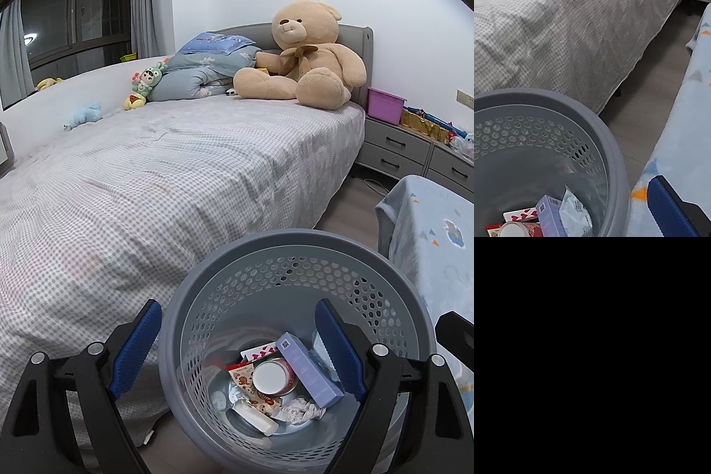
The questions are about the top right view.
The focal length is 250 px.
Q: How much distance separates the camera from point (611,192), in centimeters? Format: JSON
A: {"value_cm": 18.0}
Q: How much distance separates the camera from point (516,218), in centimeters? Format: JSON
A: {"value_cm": 38.8}
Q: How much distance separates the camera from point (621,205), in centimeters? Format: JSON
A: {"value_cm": 17.3}
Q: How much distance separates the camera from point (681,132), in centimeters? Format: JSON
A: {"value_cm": 24.2}
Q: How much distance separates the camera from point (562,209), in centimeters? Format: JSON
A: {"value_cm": 32.5}
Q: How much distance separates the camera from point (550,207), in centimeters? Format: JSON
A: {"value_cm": 36.7}
